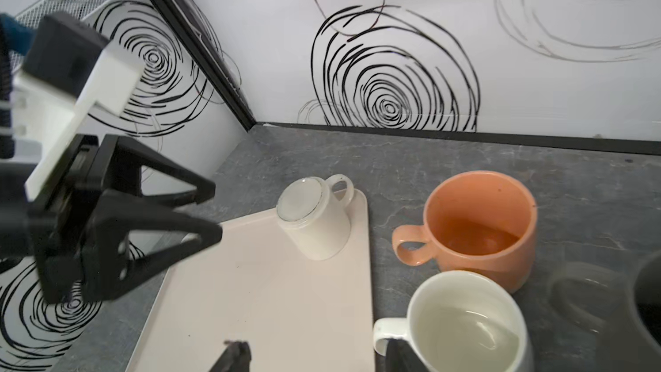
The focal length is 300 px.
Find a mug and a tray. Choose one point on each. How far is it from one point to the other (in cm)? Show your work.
Mug: at (314, 220), depth ≈ 36.7 cm
Tray: at (270, 325), depth ≈ 39.3 cm
Offset across the image ≈ 14.5 cm
Depth offset = 39.3 - 36.7 = 2.6 cm
Total distance = √(offset across the image² + depth offset²) = √(14.5² + 2.6²) = 14.7 cm
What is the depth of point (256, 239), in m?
0.507
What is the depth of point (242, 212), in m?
0.572
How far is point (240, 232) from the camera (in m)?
0.536
